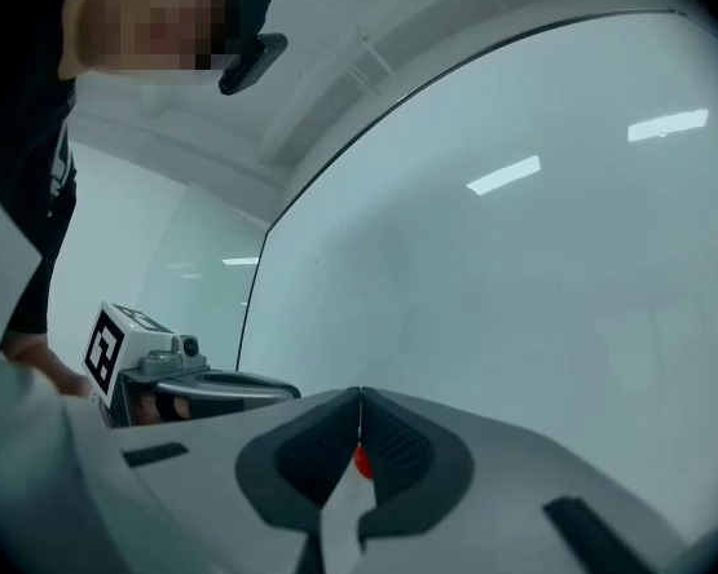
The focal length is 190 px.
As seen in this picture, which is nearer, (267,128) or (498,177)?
(498,177)

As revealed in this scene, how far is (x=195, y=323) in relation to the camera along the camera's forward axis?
1133 millimetres

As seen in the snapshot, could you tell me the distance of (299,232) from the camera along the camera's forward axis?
16.04 inches

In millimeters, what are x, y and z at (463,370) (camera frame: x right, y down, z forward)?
(69, 55, 113)

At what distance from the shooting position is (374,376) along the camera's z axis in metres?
0.163

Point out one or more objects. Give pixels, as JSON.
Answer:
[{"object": "magnet", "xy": [362, 462]}]

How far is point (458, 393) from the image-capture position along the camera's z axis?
0.111m

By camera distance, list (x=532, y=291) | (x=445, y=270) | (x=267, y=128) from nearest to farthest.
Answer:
(x=532, y=291) < (x=445, y=270) < (x=267, y=128)

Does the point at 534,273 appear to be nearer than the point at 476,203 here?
Yes

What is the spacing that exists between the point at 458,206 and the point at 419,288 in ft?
0.258

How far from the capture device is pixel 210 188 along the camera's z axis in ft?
5.444

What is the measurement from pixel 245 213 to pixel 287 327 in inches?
81.68

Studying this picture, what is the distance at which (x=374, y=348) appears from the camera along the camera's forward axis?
173mm

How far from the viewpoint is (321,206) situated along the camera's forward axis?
1.173ft

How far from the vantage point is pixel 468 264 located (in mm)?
131

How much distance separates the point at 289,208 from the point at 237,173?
211.9cm

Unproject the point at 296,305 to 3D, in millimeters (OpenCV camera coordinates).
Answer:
(-102, 31, 312)

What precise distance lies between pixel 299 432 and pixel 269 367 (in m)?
0.327
